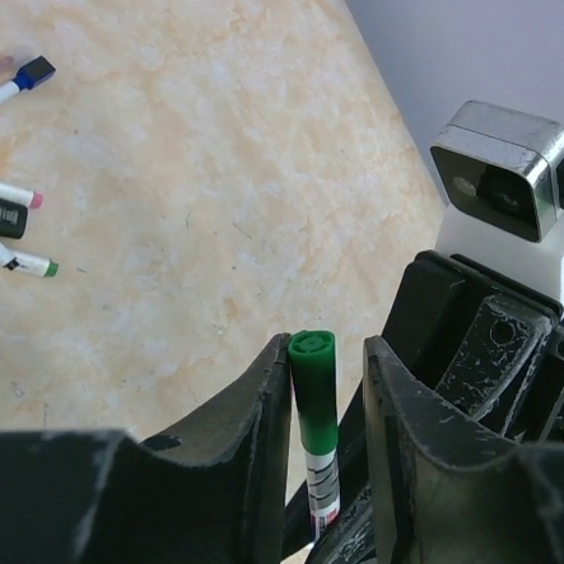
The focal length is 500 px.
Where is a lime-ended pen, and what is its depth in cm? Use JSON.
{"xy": [311, 348], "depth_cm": 12.4}
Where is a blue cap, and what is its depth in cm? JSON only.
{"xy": [38, 70], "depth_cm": 35.8}
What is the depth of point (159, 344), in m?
0.386
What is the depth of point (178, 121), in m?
0.450
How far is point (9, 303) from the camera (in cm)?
32.1
